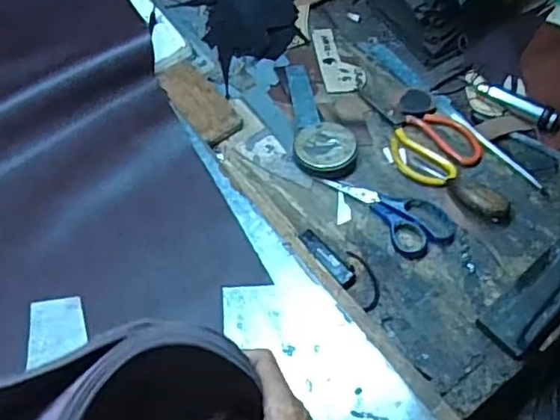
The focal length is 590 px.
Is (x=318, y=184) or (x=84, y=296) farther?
(x=318, y=184)

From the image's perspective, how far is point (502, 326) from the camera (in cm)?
58.5

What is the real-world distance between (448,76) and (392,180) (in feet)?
0.681

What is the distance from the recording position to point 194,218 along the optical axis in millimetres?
671

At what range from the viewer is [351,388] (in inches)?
21.44

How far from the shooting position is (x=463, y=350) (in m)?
0.586

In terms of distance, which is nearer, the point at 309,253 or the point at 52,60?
the point at 309,253

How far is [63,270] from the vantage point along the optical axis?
656 mm

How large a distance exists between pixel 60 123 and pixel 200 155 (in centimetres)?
18.2

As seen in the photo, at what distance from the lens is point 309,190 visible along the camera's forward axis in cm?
70.7

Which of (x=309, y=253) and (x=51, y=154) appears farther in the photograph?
(x=51, y=154)

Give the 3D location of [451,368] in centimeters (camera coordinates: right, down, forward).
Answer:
(16.6, 15.4, 57.3)

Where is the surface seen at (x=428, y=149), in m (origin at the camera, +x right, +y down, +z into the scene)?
(0.179, -0.073, 0.714)

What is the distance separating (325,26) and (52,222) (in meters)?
0.471

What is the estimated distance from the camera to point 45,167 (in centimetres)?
71.8

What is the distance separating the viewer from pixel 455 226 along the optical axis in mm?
651

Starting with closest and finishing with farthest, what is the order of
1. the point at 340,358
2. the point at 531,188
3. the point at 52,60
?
the point at 340,358, the point at 531,188, the point at 52,60

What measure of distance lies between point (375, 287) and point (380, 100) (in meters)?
0.264

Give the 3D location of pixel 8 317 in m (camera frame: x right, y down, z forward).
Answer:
(-0.282, 0.112, 0.615)

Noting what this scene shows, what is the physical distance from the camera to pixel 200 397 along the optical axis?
1.750ft

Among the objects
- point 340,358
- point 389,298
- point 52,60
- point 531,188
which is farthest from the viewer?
point 52,60

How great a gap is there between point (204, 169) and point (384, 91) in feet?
0.879

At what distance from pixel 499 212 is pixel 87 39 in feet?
1.914
